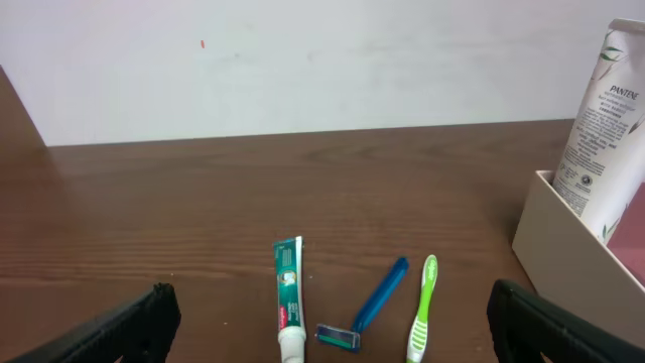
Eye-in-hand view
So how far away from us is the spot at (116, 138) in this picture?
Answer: 62.3 cm
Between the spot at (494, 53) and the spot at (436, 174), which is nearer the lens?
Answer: the spot at (436, 174)
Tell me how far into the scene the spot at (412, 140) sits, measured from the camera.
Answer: 56.7 cm
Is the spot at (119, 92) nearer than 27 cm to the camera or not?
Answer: nope
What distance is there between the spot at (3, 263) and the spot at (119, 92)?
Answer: 32.9 cm
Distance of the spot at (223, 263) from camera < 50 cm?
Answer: yep
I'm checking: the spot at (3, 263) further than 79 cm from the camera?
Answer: nope
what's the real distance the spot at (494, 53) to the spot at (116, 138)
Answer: 70.0 cm
